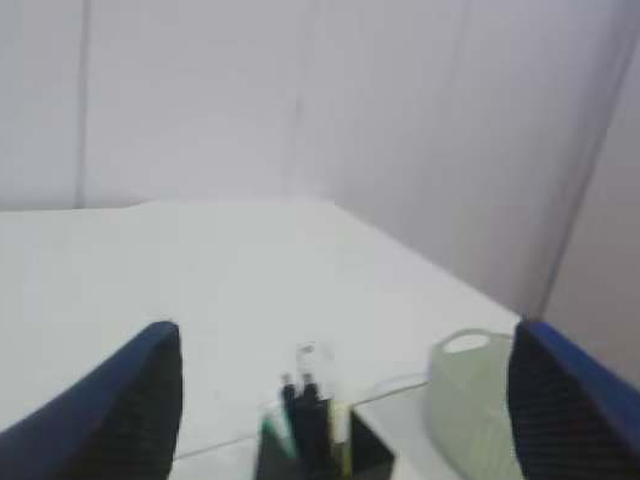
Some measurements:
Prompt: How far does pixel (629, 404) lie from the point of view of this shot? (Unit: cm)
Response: About 8.6 cm from the camera.

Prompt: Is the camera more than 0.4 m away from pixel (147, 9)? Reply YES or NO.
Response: YES

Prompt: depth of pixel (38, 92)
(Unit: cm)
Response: Maybe 87.0 cm.

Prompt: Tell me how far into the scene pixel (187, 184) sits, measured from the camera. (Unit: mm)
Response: It's about 1062 mm away.

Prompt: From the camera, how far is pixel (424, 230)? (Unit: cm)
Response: I'd say 143.5 cm.

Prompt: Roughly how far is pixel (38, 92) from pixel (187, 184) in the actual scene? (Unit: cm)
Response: Around 28.2 cm.

